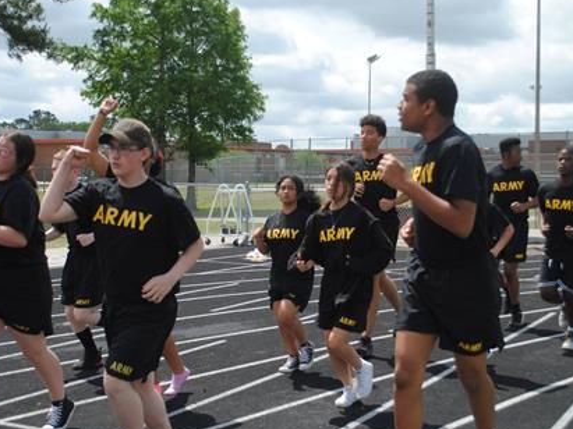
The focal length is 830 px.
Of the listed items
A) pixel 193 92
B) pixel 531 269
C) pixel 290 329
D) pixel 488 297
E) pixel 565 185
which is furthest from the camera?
pixel 193 92

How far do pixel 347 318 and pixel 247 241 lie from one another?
50.3 feet

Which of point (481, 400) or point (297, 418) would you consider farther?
point (297, 418)

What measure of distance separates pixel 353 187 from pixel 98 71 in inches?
1383

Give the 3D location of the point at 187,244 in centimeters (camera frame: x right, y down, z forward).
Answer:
(-51, 15, 426)

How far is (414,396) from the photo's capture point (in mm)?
4021

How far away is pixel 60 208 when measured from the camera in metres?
4.24

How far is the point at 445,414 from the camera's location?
19.0 ft

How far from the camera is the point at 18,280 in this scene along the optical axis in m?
5.04

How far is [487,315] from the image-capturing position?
4.08 metres

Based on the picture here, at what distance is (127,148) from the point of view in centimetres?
422

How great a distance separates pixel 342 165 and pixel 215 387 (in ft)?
6.63

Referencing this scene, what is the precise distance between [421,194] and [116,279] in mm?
1612

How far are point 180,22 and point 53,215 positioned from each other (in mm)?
35532

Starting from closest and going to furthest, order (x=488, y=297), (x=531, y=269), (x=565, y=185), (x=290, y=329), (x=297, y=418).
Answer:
(x=488, y=297)
(x=297, y=418)
(x=290, y=329)
(x=565, y=185)
(x=531, y=269)

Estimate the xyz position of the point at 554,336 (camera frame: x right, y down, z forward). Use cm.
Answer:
(282, 129, 875)

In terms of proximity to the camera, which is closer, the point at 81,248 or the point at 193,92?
the point at 81,248

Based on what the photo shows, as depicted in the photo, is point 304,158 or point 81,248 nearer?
point 81,248

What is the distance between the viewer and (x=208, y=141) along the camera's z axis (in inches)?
1529

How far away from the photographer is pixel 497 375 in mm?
6966

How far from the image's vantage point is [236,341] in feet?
27.4

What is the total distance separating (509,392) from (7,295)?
12.5 ft

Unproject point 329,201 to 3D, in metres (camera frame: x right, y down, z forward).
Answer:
(0.33, -0.10, 6.28)
